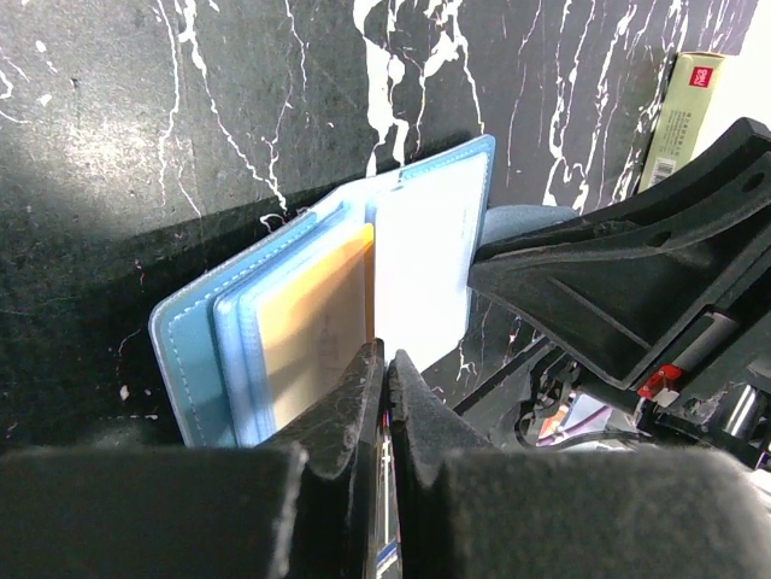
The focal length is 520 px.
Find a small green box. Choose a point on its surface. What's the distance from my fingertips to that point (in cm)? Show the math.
Where the fingertips would meet: at (383, 357), depth ≈ 14.9 cm
Small green box: at (686, 115), depth ≈ 37.7 cm
Ahead = object depth − fingertip depth = 37.7 − 14.9 = 22.8 cm
Right of the fingertips ≈ 21.7 cm
Down from the fingertips ≈ -14.9 cm
Total distance = √(ahead² + right² + down²) = √(22.8² + 21.7² + (-14.9)²) = 34.8 cm
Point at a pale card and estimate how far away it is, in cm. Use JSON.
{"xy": [427, 259], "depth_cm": 20.3}
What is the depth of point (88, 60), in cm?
10.1
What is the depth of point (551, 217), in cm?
24.4
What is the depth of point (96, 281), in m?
0.118
